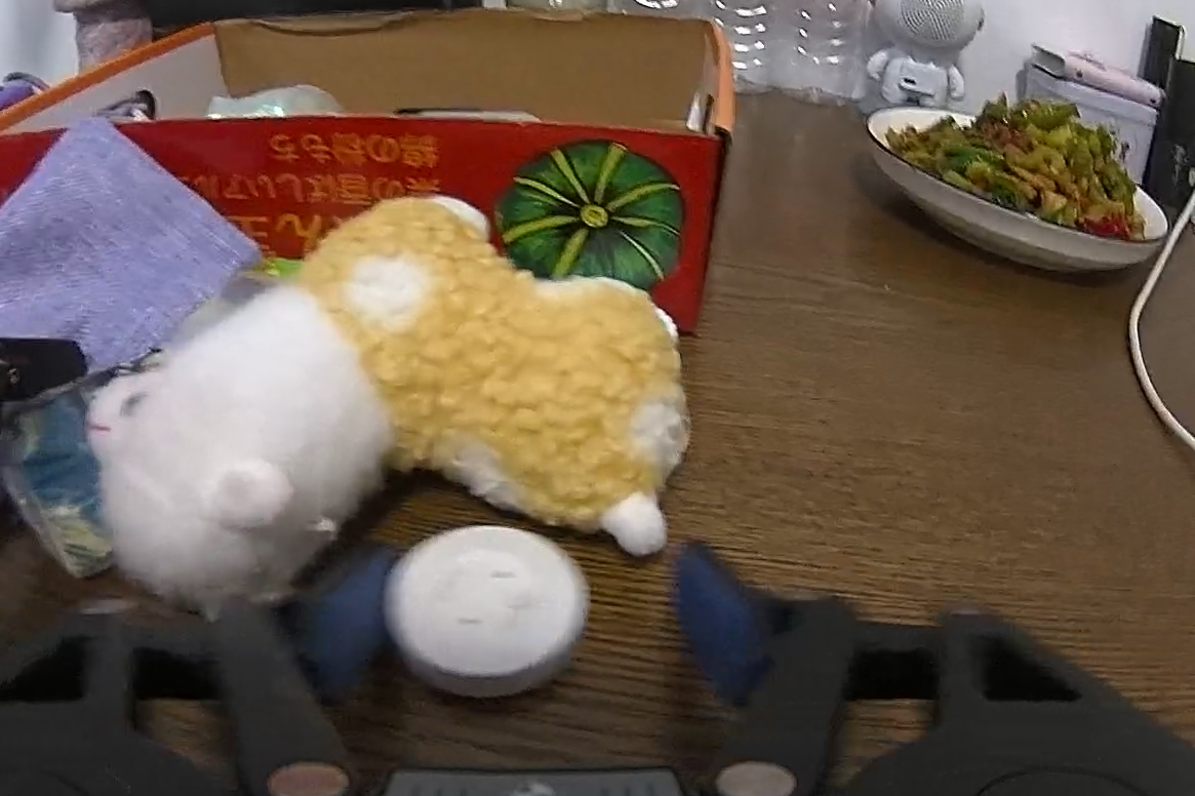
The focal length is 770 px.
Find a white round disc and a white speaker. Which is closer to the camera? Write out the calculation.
White round disc: at (487, 610), depth ≈ 12.3 cm
White speaker: at (923, 31), depth ≈ 45.1 cm
Compare the depths: 12.3 < 45.1
Closer: white round disc
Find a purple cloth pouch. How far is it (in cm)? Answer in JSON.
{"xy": [91, 256], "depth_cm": 22.5}
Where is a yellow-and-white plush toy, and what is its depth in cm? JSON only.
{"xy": [431, 376], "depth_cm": 16.8}
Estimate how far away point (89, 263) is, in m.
0.225
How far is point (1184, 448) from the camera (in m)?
0.203
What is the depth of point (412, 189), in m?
0.243
